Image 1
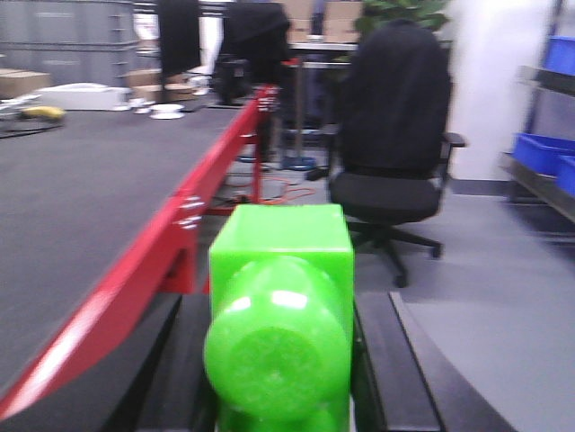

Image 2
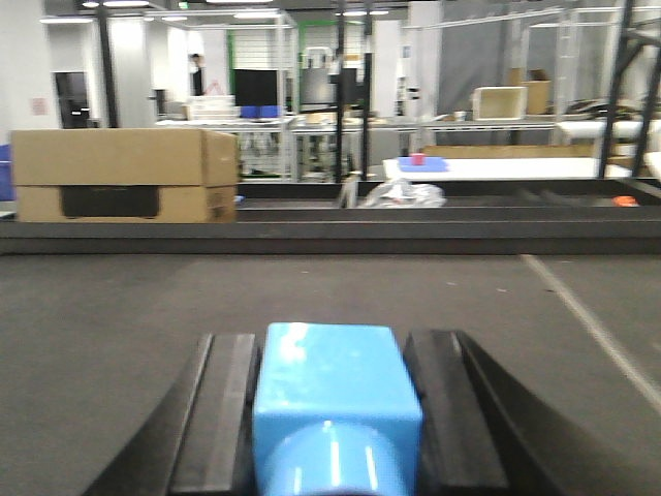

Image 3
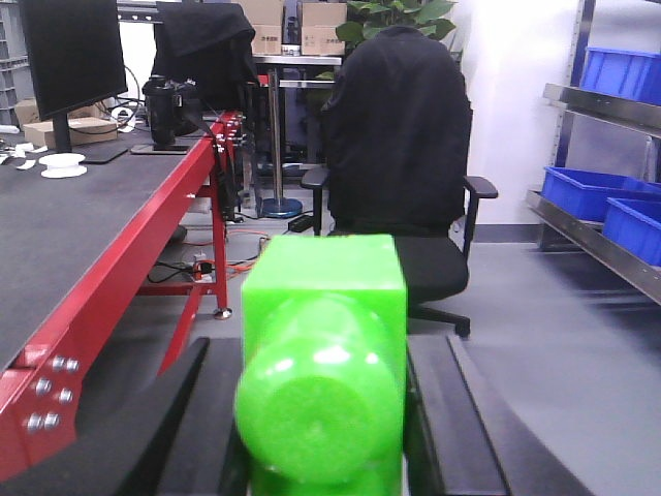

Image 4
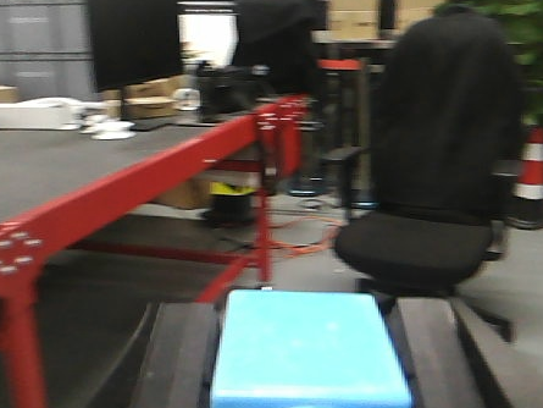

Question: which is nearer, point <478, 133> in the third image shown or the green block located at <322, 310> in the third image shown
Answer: The green block located at <322, 310> in the third image shown.

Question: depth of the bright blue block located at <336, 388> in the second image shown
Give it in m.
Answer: 0.09 meters.

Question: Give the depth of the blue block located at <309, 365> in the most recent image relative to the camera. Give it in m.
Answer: 0.09 meters.

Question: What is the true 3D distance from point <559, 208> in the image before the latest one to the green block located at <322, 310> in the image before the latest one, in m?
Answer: 2.46 meters.

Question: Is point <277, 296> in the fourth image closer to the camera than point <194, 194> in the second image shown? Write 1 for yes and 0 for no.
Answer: 1

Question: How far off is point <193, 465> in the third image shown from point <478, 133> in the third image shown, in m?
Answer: 2.75 meters.

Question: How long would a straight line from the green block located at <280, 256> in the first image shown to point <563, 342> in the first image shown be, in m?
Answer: 1.95 meters.

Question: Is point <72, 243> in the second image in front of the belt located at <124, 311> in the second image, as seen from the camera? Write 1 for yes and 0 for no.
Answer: 0

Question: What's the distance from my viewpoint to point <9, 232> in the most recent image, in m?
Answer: 1.15 meters.

